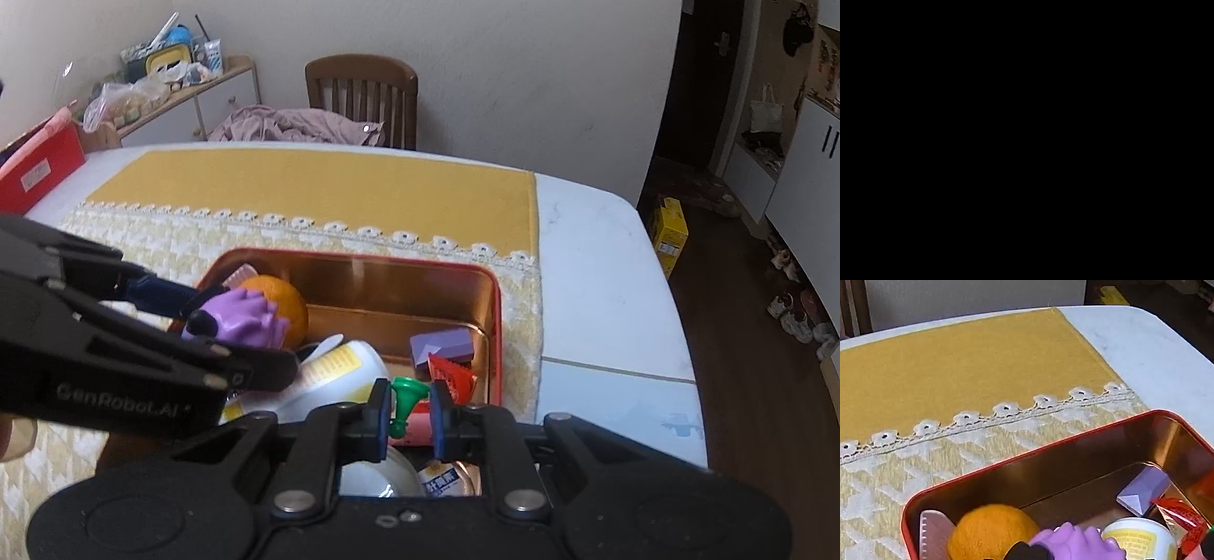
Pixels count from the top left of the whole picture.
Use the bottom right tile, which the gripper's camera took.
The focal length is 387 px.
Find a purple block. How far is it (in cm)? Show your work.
Position in the image: (1142, 490)
Edges: (1132, 480), (1156, 500)
Apparent span = sqrt((1156 - 1132)**2 + (500 - 480)**2) = 31 px
Real span ~ 2.1 cm
Distance from the camera = focal length * real span / apparent span = 387 * 2.1 / 31 = 26.2 cm
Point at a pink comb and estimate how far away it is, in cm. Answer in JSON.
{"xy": [934, 544], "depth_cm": 18.7}
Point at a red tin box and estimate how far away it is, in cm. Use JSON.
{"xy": [1021, 462], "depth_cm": 21.5}
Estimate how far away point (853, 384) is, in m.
0.334
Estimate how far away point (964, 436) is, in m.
0.302
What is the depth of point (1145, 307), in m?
2.133
